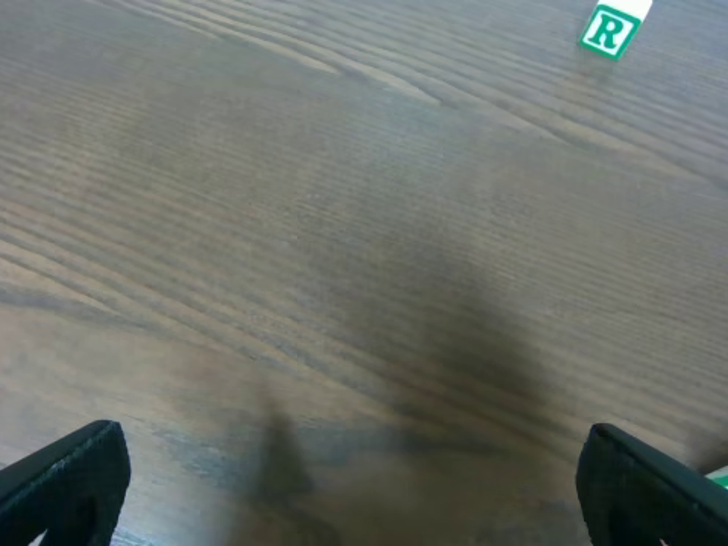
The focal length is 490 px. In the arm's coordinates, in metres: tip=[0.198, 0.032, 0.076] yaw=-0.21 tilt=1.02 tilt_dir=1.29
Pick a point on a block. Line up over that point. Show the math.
Block: pixel (613, 25)
Spot straight below the gripper: (317, 505)
Error right in the image ≈ 0.178 m
Error up in the image ≈ 0.283 m
Image right, in the arm's axes = (cos(yaw), sin(yaw)) = (cos(-0.21), sin(-0.21)) = (0.978, -0.208)
Image up, in the arm's axes = (-sin(yaw), cos(yaw)) = (0.208, 0.978)
Move = error right × image right + error up × image up = 0.178 × (0.978, -0.208) + 0.283 × (0.208, 0.978) = (0.233, 0.240) m
New position = tip + move = (0.198, 0.032) + (0.233, 0.240) = (0.431, 0.272) m
Distance to move = √(0.233² + 0.240²) = 0.334 m
Lined up before the move (within 0.02 m)? 0.334 ≥ 0.02, so no
